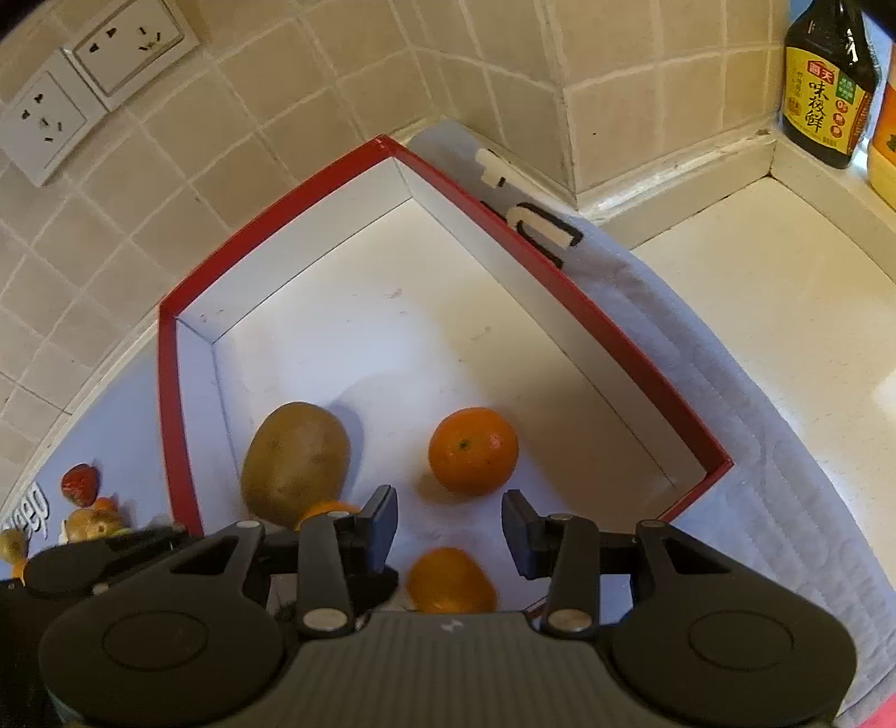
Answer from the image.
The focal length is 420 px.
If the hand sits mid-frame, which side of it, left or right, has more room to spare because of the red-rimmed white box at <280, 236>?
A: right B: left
A
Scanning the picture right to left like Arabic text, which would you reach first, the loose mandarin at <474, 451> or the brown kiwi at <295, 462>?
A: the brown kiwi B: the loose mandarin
B
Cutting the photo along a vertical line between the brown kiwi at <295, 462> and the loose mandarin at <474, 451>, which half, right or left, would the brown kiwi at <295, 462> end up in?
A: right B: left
B
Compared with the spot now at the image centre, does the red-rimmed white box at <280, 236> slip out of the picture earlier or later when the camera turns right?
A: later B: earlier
B
